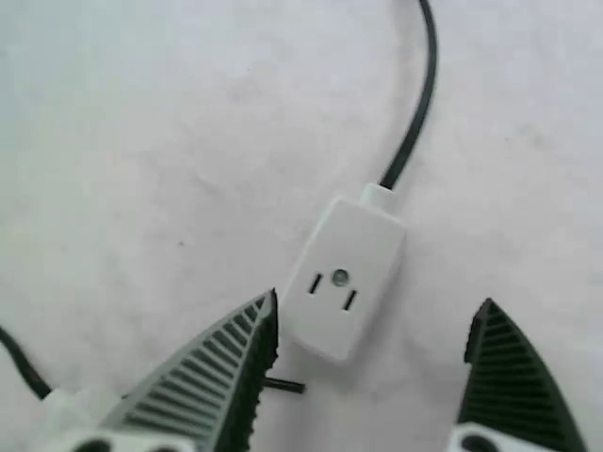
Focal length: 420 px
Can you tell how much farther the camera is from pixel x=129, y=67 than from the outlet socket at x=343, y=280?
=> 5.1 centimeters
